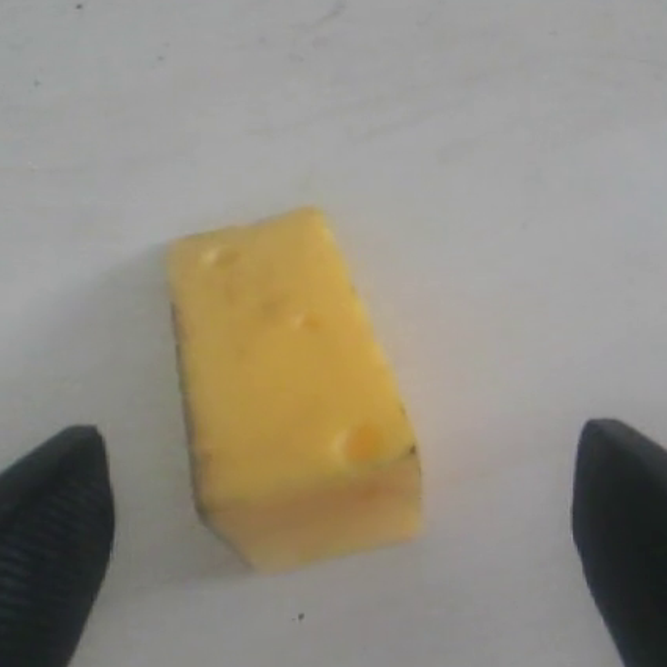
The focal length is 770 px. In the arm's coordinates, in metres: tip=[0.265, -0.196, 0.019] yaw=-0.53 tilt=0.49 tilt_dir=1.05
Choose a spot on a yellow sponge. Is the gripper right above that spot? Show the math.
Yellow sponge: at (294, 391)
Spot straight below the gripper: (355, 531)
Error right in the image ≈ -0.010 m
Error up in the image ≈ 0.022 m
Image right, in the arm's axes = (cos(yaw), sin(yaw)) = (cos(-0.53), sin(-0.53)) = (0.863, -0.506)
Image up, in the arm's axes = (-sin(yaw), cos(yaw)) = (0.506, 0.863)
Move = error right × image right + error up × image up = -0.010 × (0.863, -0.506) + 0.022 × (0.506, 0.863) = (0.003, 0.024) m
New position = tip + move = (0.265, -0.196) + (0.003, 0.024) = (0.268, -0.172) m
Length of the move = √(0.003² + 0.024²) = 0.024 m
Lined up (within 0.02 m)? 0.024 ≥ 0.02, so no
